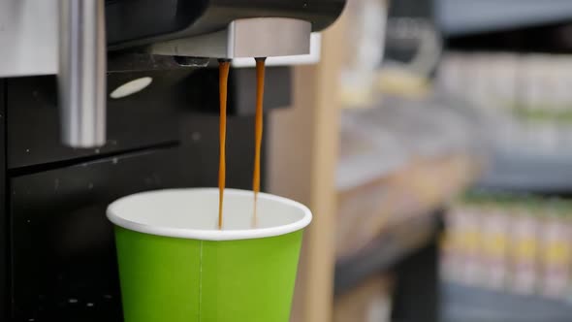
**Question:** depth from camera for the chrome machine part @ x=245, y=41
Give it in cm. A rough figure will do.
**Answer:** 48

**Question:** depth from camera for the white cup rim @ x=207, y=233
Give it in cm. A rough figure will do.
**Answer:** 50

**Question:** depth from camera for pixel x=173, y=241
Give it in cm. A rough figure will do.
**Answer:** 50

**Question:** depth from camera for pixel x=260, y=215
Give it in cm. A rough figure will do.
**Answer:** 57

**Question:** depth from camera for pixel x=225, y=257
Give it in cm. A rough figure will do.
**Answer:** 50

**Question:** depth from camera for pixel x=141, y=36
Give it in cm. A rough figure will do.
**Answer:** 49

